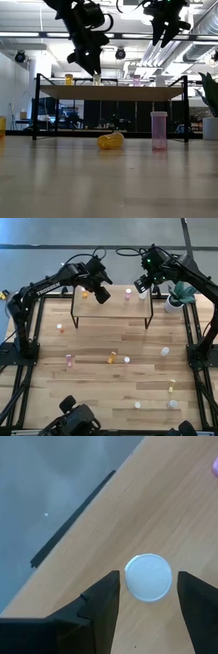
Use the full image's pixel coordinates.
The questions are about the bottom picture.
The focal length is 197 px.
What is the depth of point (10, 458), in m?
1.106
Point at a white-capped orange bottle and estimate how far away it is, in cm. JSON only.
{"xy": [148, 576], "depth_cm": 10.6}
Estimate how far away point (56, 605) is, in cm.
16.4
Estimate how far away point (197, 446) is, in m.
0.186
